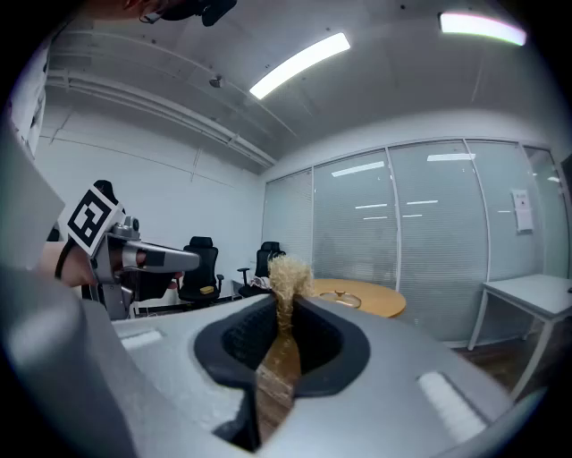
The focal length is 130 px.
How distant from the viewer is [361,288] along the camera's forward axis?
113.1 cm

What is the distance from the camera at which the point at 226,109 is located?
2.090 metres

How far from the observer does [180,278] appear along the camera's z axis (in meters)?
1.617

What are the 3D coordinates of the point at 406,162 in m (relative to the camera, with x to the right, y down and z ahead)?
(1.460, -0.791, 1.237)

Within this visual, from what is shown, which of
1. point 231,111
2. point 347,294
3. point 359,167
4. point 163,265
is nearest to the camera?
point 163,265

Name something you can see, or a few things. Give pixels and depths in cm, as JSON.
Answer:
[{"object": "lid", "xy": [344, 300], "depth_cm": 85.0}]

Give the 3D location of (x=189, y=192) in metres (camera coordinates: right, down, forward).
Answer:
(-1.590, -0.556, 1.884)

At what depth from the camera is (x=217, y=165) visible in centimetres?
226.3

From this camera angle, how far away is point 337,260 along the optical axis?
1.685 m

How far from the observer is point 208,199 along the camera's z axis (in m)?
2.126

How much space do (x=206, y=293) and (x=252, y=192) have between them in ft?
6.892

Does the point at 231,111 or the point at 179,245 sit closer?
the point at 179,245

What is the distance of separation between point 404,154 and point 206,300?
118.99 inches

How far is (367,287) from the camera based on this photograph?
1.147m

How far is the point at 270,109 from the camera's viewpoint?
212.3 cm

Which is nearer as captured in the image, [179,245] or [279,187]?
[179,245]

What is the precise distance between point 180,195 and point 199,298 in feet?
5.119

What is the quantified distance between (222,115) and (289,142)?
1.517m
